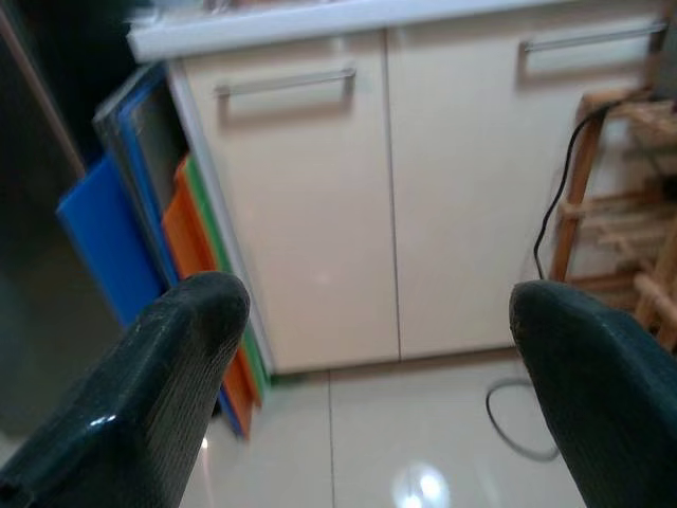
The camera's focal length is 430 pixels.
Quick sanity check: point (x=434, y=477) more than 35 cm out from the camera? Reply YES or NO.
YES
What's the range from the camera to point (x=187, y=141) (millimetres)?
around 678 mm
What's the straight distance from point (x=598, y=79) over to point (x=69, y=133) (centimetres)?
around 77.1 cm
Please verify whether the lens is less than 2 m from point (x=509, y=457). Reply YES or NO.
YES
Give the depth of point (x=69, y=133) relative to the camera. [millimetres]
around 623 mm
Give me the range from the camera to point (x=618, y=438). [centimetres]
around 6.5 cm
